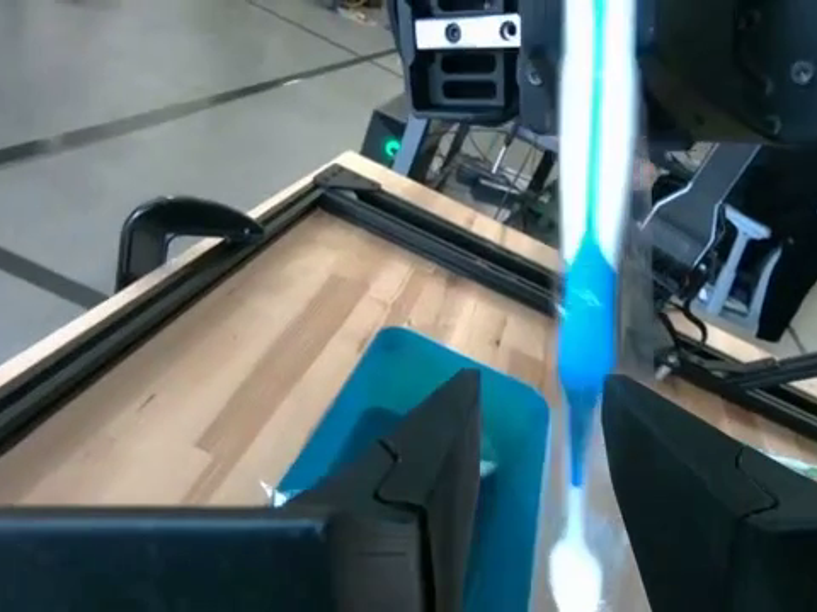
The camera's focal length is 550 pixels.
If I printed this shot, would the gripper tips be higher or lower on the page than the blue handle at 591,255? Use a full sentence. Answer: In the shot, the gripper tips appear lower than the blue handle at 591,255.
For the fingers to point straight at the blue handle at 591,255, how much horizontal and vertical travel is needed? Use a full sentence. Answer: To face the blue handle at 591,255 head-on, the hand should translate 0.9 centimetres right and 2.8 centimetres up.
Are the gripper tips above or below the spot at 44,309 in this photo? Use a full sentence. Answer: In the photo, the gripper tips are below the spot at 44,309.
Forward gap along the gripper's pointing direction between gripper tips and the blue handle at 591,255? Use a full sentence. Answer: In the pointing direction, the distance still to close between the jaws and the blue handle at 591,255 is 0.9 centimetres.
